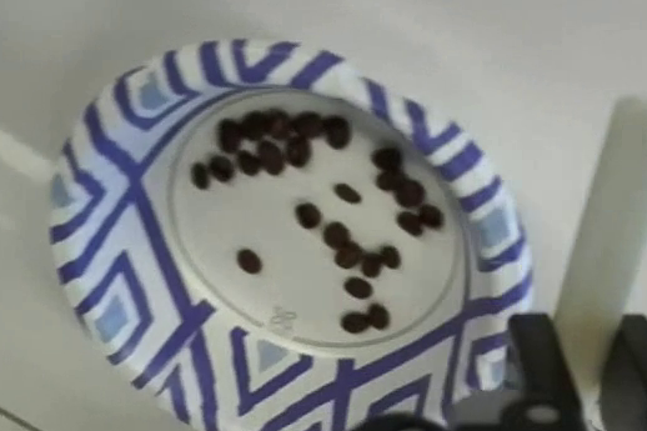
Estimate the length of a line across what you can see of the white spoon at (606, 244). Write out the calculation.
Actual size: about 1.2 cm
Edge pixels: (576, 234), (642, 256)
Apparent size = sqrt((642 - 576)^2 + (256 - 234)^2) = 70 px
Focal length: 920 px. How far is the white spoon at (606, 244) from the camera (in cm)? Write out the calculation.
Distance from the camera = focal length * actual size / apparent size = 920 * 1.2 / 70 = 15.8 cm
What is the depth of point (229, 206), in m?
0.31
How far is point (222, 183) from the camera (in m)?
0.30
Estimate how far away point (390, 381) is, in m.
0.32
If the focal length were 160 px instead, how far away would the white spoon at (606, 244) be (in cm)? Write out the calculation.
Distance from the camera = focal length * actual size / apparent size = 160 * 1.2 / 70 = 2.7 cm
